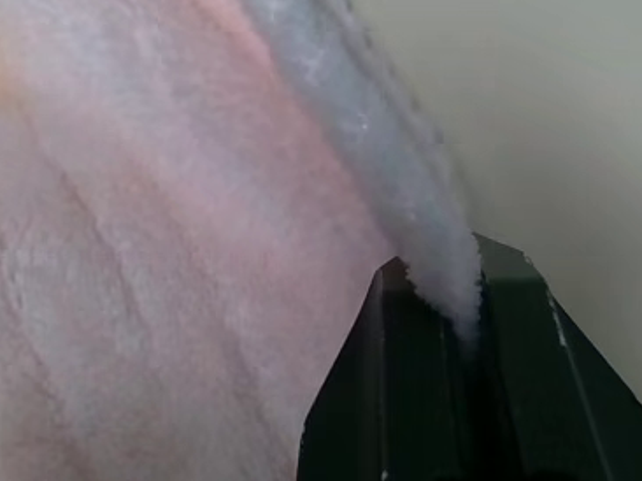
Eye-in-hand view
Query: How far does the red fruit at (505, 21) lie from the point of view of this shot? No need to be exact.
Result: no red fruit in view
Query: distance between the spot at (2, 378) and the towel at (85, 246)? No need to be exact.
Result: 2 centimetres
Query: How far is the spot at (18, 387) from where the picture was taken? No need to be exact.
Result: 10 centimetres
